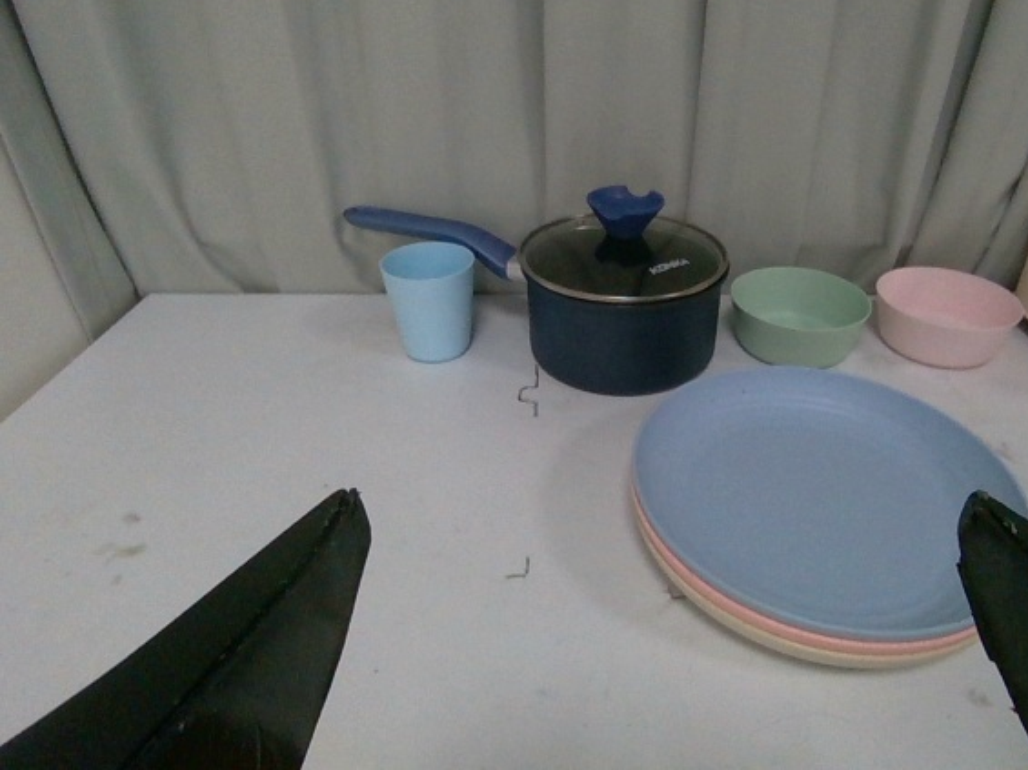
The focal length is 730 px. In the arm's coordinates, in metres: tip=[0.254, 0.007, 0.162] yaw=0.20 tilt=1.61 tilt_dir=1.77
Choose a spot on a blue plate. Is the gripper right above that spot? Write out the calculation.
Blue plate: at (810, 488)
Where the gripper would land: below the picture
Gap right in the picture ≈ 0.144 m
Gap up in the picture ≈ 0.289 m
Picture right, in the arm's axes = (cos(yaw), sin(yaw)) = (cos(0.20), sin(0.20)) = (0.980, 0.199)
Picture up, in the arm's axes = (-sin(yaw), cos(yaw)) = (-0.199, 0.980)
Move = gap right × picture right + gap up × picture up = 0.144 × (0.980, 0.199) + 0.289 × (-0.199, 0.980) = (0.084, 0.312) m
New position = tip + move = (0.254, 0.007) + (0.084, 0.312) = (0.338, 0.319) m
Length of the move = √(0.084² + 0.312²) = 0.323 m
Lined up (within 0.02 m)? 0.323 ≥ 0.02, so no
